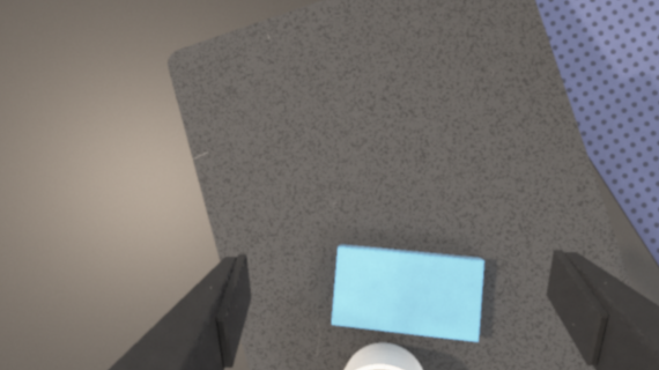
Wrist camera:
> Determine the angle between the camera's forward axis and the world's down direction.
8 deg.
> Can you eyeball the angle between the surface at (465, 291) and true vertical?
90 deg.
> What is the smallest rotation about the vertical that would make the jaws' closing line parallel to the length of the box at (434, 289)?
6 deg.
